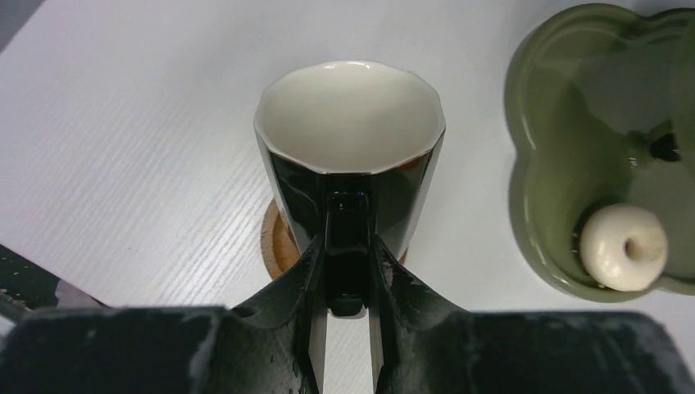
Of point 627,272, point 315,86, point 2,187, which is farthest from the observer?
point 627,272

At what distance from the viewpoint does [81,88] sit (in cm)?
25.0

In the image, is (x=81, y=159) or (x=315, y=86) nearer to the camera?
(x=315, y=86)

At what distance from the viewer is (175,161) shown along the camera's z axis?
25.7 cm

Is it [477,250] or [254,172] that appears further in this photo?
[477,250]

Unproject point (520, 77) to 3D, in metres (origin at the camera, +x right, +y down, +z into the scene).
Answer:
(0.136, -0.098, 0.286)

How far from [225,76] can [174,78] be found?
3.6cm

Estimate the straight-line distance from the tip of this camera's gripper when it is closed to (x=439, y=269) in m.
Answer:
0.157

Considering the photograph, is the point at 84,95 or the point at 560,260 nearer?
the point at 84,95

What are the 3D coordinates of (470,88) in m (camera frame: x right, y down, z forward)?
(0.098, -0.091, 0.293)

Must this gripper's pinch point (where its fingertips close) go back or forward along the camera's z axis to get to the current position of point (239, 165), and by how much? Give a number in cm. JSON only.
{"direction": "forward", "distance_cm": 11.4}

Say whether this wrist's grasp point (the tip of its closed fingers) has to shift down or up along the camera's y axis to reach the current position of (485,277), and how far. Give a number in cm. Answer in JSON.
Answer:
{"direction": "down", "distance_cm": 4.7}

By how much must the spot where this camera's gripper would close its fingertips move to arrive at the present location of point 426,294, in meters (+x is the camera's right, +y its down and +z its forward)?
(0.019, 0.004, -0.067)

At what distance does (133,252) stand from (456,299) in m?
0.247

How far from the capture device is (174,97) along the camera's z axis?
259mm

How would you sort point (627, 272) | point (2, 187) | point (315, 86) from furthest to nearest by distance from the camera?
point (627, 272), point (2, 187), point (315, 86)

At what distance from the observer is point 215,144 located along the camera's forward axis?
0.262 meters

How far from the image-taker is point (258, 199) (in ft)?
0.868

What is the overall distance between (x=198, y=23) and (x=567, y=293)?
14.24 inches

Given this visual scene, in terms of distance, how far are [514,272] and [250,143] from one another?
0.775ft

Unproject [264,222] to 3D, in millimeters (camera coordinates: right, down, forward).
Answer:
(-65, 18, 261)

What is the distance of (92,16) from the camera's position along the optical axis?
0.252 metres

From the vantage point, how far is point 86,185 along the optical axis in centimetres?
24.8

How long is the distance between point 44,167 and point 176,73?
11.1cm

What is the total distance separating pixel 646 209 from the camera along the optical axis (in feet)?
0.917

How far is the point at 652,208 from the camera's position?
308 mm

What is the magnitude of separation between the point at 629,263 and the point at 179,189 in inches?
13.56
